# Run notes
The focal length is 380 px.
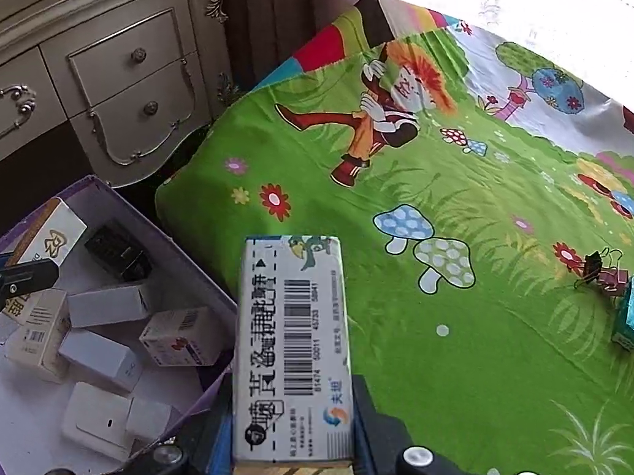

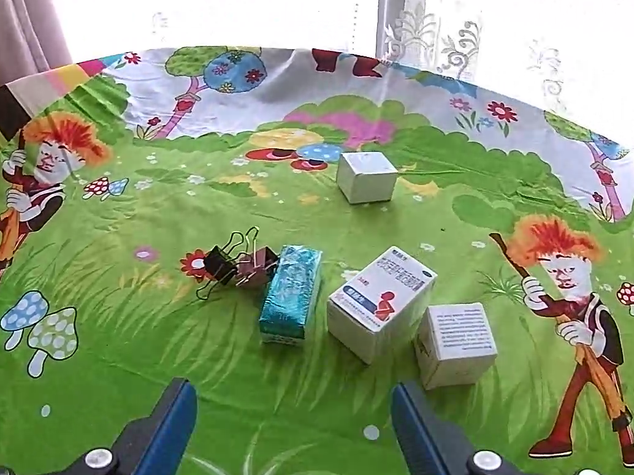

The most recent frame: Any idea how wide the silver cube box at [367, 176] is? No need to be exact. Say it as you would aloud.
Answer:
Six centimetres.
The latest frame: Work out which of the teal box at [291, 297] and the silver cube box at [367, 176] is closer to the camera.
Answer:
The teal box.
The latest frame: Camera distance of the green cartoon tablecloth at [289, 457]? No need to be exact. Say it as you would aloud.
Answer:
Twenty-one centimetres.
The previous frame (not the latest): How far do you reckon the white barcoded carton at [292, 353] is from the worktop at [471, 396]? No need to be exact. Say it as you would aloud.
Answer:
Nineteen centimetres.
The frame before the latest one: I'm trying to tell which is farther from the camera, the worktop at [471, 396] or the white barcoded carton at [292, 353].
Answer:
The worktop.
